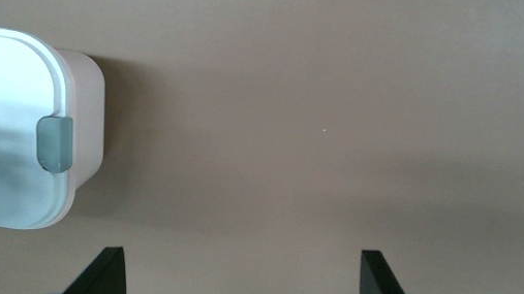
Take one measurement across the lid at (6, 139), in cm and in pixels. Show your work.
Real size ≈ 22.9 cm
Opposite edges: (6, 30), (6, 226)
Apparent size = 226 - 30 = 196 px
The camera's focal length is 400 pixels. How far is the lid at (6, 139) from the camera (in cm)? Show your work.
Depth = focal length · real size / apparent size = 400 · 22.9 / 196 = 46.7 cm
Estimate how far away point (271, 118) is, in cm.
59.1
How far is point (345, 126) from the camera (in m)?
0.587
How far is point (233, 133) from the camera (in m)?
0.599
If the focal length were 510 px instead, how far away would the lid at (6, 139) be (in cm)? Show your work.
Depth = focal length · real size / apparent size = 510 · 22.9 / 196 = 59.6 cm
